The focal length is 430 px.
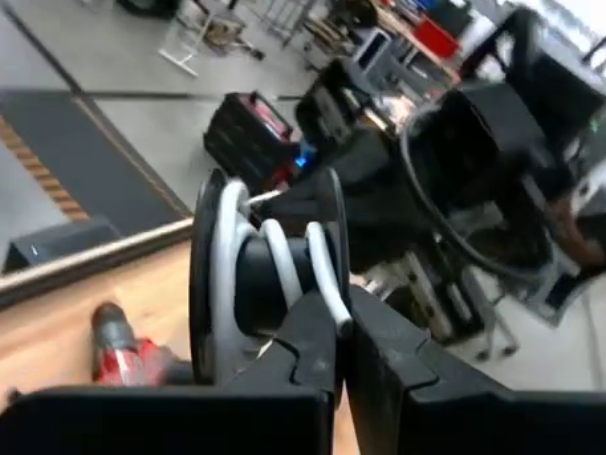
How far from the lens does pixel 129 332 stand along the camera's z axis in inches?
20.73

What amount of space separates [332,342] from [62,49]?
3033 mm

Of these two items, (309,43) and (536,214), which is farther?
(309,43)

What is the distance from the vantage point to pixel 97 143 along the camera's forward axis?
2.089 metres

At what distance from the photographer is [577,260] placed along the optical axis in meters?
2.259

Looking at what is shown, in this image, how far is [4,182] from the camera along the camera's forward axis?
1.617 metres

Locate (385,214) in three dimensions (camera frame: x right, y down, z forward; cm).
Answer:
(4.3, -0.7, 22.9)

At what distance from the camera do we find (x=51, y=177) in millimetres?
1768

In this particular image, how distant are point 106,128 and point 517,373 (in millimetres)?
2851

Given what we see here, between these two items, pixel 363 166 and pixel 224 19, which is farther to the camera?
pixel 224 19

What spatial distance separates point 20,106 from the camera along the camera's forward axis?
195.8cm

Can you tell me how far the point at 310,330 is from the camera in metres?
0.077

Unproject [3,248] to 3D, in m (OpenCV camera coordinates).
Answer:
(-1.011, 0.071, 1.417)

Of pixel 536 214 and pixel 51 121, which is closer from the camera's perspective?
pixel 536 214

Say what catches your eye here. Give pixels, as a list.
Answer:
- cord (291, 260)

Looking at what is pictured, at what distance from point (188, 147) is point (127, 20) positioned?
156.8 cm

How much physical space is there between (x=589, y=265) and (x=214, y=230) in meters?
2.620

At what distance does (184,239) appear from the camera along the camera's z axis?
0.777 metres
